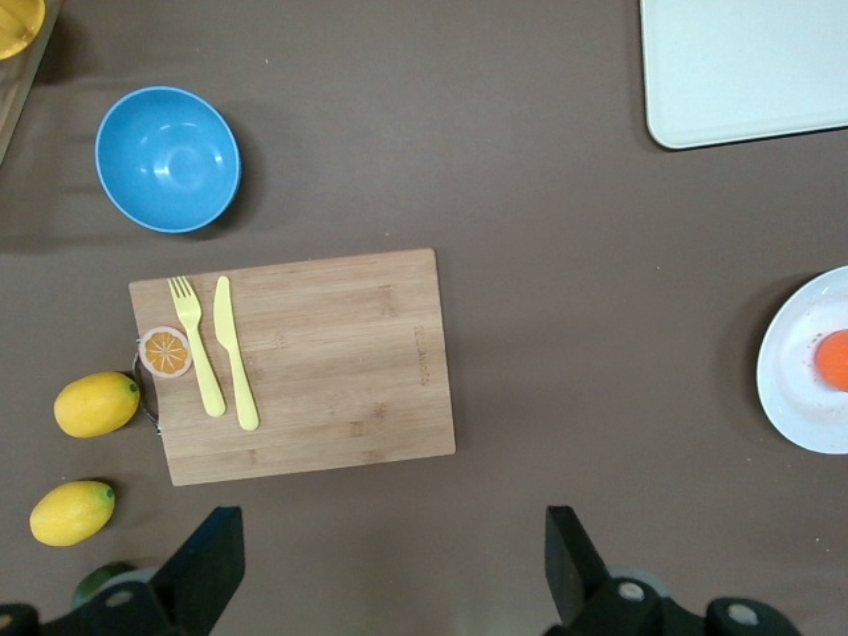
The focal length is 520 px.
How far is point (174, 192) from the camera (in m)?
0.53
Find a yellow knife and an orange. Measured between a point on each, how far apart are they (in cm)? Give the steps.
Yellow knife: at (225, 321), depth ≈ 55.8 cm
Orange: at (163, 347), depth ≈ 55.8 cm
Difference across the image ≈ 7.5 cm
Depth difference = 55.8 - 55.8 = 0.0 cm
Straight-line distance = √(difference across the image² + depth difference²) = √(7.5² + 0.0²) = 7.5 cm
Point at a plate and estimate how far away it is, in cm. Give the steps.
Pixel: (804, 407)
Edges: (802, 286), (802, 447)
Size in pixels = 447 - 286 = 161 px
Actual size ≈ 19.2 cm
Distance = focal length · actual size / size in pixels = 520 · 19.2 / 161 = 62.0 cm
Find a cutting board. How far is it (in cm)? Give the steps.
Pixel: (339, 334)
Edges: (154, 383), (444, 351)
Size in pixels = √((444 - 154)² + (383 - 351)²) = 292 px
Actual size ≈ 32.5 cm
Distance = focal length · actual size / size in pixels = 520 · 32.5 / 292 = 57.9 cm
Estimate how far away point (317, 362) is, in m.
0.57
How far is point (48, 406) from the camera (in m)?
0.58
